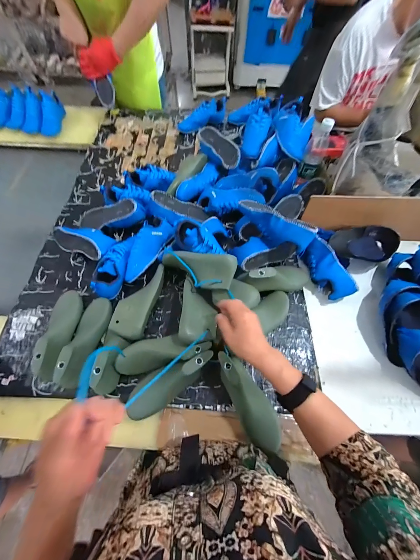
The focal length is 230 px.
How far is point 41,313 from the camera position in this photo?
62.0 cm

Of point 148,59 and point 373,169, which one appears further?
point 148,59

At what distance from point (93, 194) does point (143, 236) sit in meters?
0.349

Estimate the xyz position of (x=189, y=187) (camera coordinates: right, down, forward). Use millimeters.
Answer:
(-65, -297, 735)

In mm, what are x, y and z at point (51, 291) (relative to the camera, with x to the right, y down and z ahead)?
(-453, 31, 652)

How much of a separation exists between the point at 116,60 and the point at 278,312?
1.165 metres

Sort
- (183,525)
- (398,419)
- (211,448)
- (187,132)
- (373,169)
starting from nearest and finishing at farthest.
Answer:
(183,525), (211,448), (398,419), (373,169), (187,132)

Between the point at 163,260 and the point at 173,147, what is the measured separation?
24.03 inches

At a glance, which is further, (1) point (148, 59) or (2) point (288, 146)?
(1) point (148, 59)

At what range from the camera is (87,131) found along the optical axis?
105.7 centimetres

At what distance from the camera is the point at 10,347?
575mm

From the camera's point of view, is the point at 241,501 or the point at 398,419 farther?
the point at 398,419

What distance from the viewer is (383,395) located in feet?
1.748

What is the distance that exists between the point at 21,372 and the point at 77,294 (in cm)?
21.6

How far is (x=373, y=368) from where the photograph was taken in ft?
1.835

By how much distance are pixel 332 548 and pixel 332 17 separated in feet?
6.689

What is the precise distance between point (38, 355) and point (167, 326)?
28.3 centimetres

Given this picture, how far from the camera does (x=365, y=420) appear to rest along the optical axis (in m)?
0.516

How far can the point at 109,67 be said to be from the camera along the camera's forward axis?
0.933 metres

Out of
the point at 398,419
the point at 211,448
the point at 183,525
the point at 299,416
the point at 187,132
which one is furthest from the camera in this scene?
the point at 187,132

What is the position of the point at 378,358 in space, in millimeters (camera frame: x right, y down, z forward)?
(419, 196, 568)

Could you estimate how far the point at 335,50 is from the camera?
38.18 inches

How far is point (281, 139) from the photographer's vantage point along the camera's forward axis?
2.443 ft
